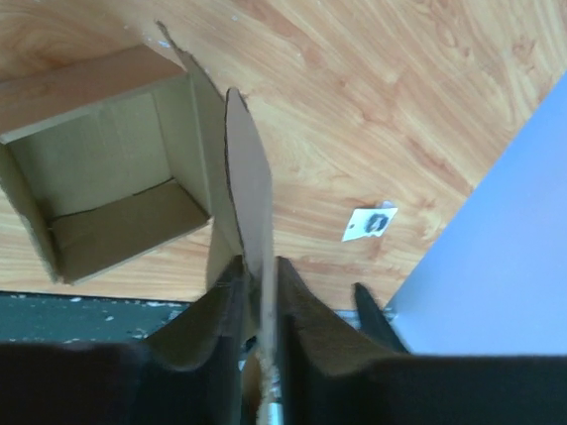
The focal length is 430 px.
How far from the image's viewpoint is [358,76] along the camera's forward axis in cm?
40.0

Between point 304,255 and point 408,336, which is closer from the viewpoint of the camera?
point 304,255

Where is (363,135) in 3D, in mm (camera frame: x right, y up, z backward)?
(83, 81, -453)

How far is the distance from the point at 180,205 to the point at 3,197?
11.5cm

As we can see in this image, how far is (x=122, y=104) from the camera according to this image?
27.9cm

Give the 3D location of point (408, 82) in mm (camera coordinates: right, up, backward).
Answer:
(129, 134, -448)

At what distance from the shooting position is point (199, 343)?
7.4cm

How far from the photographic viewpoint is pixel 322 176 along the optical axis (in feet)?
1.48

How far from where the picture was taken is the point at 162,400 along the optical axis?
0.129ft

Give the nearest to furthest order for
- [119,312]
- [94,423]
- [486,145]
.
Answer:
[94,423] < [119,312] < [486,145]

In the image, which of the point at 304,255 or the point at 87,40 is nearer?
the point at 87,40

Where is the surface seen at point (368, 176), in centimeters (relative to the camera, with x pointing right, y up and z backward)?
(9.7, 4.1, -50.1)

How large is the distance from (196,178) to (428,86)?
30.4cm

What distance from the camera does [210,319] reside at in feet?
0.29

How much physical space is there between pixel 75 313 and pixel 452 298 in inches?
24.50

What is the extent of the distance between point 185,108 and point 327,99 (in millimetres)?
172

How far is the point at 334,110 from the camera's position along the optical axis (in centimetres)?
40.7

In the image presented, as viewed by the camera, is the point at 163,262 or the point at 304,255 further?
the point at 304,255

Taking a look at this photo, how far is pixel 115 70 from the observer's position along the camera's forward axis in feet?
0.78

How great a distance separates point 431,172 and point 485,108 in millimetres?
107

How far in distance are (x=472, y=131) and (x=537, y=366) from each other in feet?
2.01

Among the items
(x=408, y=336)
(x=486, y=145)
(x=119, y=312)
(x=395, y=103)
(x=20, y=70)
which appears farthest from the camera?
(x=408, y=336)

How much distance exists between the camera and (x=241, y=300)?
0.11 meters
